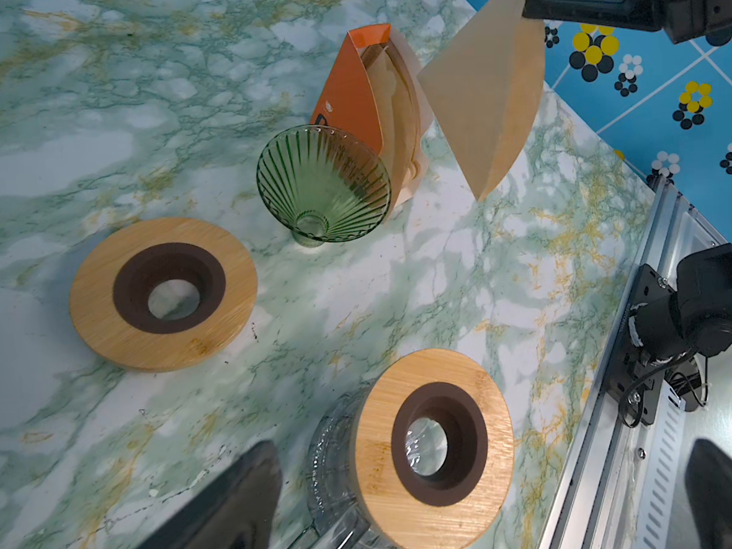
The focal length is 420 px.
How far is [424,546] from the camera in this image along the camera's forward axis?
0.23m

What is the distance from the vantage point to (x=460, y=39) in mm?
238

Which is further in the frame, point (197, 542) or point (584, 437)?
point (584, 437)

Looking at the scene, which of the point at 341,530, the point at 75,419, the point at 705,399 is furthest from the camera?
the point at 705,399

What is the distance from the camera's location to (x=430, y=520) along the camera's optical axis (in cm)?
23.1

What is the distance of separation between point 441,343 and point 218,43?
350 millimetres

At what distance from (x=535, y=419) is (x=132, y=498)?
0.984 ft

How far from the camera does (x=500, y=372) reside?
1.295 ft

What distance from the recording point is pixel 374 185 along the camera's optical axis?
351 mm

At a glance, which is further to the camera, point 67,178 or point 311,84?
point 311,84

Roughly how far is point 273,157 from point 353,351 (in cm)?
15.7

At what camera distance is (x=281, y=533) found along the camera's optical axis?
31.5cm

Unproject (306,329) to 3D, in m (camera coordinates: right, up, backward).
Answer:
(-0.041, -0.038, -0.365)

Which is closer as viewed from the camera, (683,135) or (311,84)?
(311,84)

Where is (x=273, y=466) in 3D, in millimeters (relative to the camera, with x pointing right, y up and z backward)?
(-19, -40, -109)

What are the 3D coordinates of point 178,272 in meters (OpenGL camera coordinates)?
(-0.125, 0.005, -0.346)

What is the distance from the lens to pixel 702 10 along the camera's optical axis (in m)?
0.14

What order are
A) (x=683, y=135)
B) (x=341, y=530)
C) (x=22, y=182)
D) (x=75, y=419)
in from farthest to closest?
(x=683, y=135)
(x=22, y=182)
(x=75, y=419)
(x=341, y=530)

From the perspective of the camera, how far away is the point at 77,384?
0.32m

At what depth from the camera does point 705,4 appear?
14.4cm

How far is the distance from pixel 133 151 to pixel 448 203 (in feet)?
0.91

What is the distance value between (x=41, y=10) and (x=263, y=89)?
0.17 metres

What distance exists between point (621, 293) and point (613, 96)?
1.075 feet
